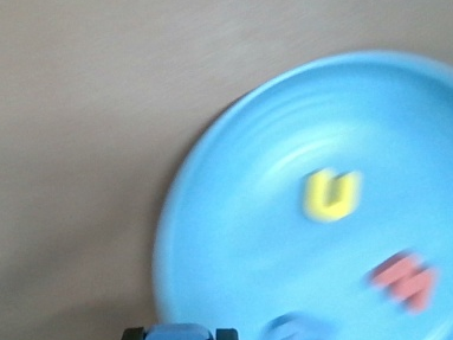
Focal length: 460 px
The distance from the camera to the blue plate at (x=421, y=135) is 23.6 centimetres.
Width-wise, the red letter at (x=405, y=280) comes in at 3.2 centimetres.
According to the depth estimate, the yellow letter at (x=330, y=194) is 23.4 centimetres from the camera.
